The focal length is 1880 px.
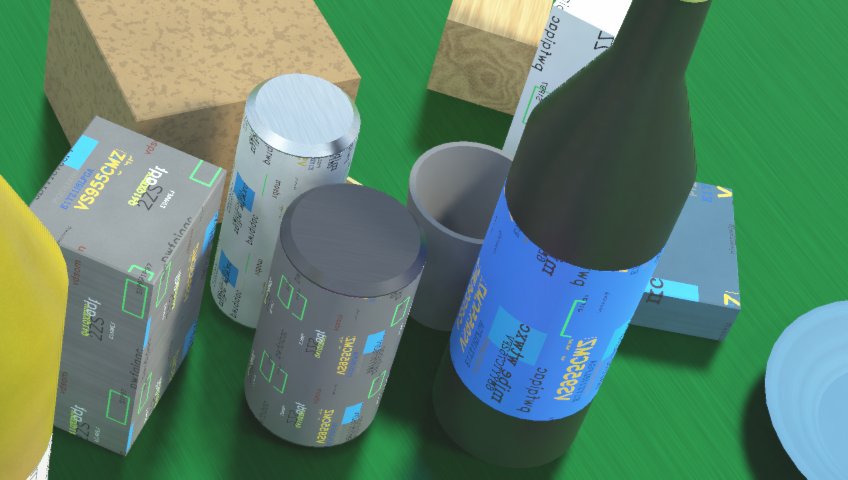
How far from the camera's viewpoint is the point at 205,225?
83.4 cm

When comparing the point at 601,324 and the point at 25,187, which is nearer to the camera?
the point at 601,324

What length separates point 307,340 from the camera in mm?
836

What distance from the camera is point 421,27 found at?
1.11 m

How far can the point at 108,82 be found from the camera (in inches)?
35.88

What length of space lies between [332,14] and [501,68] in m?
0.11

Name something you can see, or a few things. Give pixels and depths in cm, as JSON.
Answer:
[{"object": "cube", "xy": [489, 50], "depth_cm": 104.8}, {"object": "box", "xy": [126, 274], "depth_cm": 78.0}]

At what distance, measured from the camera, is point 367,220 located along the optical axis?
2.735ft

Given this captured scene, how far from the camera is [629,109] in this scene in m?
0.76

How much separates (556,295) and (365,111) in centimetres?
27.0

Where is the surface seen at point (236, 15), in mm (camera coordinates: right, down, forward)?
(-94, -113, 949)

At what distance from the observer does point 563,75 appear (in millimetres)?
917

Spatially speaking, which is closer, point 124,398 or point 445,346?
point 124,398

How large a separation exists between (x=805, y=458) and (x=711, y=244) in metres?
0.13

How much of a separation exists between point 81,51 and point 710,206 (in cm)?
34.5

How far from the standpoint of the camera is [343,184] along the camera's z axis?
845mm

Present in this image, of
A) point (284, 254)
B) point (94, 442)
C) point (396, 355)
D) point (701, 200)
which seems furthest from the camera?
point (701, 200)

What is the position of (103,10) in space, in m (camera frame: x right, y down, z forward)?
(-0.158, -0.113, 0.931)
